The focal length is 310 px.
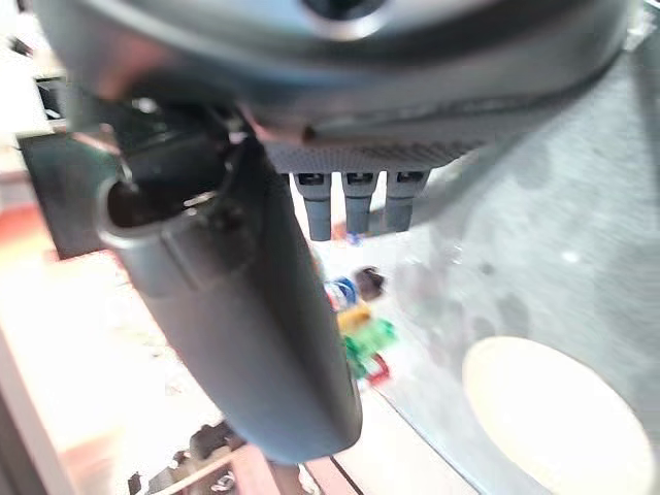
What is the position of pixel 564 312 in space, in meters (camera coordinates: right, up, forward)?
(0.222, -0.051, 0.289)

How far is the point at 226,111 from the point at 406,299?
47.7 cm

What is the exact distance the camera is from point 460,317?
40.7 centimetres

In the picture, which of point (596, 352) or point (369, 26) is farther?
point (596, 352)

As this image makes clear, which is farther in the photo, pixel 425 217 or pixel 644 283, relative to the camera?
pixel 425 217

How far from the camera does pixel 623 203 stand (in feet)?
0.741

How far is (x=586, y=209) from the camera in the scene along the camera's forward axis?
0.814 feet

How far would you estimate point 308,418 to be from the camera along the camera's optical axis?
0.081 m

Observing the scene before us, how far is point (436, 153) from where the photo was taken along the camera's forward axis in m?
0.068

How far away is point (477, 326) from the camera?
1.269ft

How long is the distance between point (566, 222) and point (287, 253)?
0.958 feet

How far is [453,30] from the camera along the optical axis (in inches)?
1.66

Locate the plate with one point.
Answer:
(557, 418)

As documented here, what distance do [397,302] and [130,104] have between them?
50.5cm

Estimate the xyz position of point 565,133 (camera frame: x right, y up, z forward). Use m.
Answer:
(0.188, 0.099, 0.243)

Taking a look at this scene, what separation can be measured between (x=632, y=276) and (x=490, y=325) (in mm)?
154

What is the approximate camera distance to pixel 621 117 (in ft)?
0.691

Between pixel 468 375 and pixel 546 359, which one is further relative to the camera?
pixel 468 375
